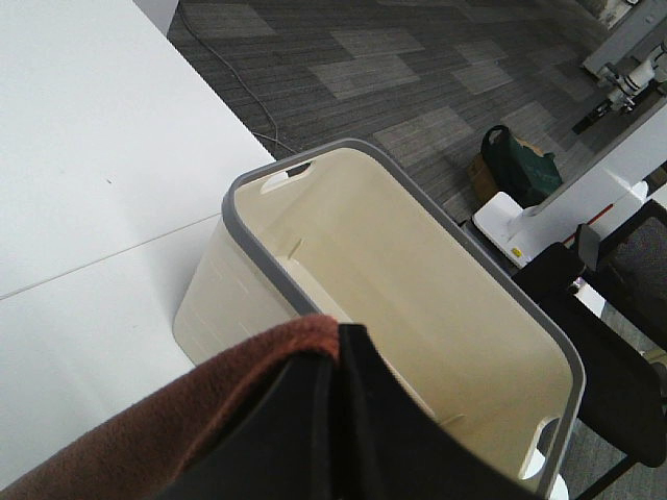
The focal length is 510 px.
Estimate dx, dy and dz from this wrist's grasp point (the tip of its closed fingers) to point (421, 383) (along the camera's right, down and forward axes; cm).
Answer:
(11.5, 16.9, 54.1)

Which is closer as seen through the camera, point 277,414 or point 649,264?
point 277,414

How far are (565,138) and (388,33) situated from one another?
160.3 cm

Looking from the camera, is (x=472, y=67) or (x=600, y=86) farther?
(x=600, y=86)

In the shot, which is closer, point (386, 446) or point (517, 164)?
point (386, 446)

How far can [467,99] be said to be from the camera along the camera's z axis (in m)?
3.49

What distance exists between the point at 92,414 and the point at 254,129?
1744 mm

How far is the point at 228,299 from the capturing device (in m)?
0.47

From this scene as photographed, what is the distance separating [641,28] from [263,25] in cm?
420.1

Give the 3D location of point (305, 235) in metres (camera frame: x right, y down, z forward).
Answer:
(-0.034, 0.011, 0.683)

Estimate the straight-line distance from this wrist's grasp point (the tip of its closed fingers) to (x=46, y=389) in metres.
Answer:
0.45

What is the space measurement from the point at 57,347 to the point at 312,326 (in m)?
0.47

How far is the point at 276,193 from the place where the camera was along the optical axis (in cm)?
53.8

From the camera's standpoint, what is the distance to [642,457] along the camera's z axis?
4.395 feet

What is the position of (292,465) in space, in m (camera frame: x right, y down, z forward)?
(-0.005, 0.030, 0.066)

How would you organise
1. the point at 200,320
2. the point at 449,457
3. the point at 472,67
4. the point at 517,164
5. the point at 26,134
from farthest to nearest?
the point at 472,67
the point at 517,164
the point at 26,134
the point at 200,320
the point at 449,457

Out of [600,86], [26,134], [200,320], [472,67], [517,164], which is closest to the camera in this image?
[200,320]

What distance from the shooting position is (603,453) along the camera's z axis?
205.7 cm

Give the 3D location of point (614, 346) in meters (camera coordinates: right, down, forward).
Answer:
(0.850, 0.358, 1.562)

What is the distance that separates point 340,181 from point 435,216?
121mm

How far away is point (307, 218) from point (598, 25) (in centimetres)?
706.4

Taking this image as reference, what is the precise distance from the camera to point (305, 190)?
1.973ft

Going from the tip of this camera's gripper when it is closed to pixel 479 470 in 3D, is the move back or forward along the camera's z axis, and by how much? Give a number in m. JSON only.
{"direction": "back", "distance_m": 0.055}

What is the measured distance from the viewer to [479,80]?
3.84 metres

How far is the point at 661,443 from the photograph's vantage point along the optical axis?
137.6 cm

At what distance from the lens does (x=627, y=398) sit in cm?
142.8

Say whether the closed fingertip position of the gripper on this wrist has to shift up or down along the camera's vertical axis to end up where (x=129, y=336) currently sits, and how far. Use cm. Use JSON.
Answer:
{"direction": "down", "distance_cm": 8.2}
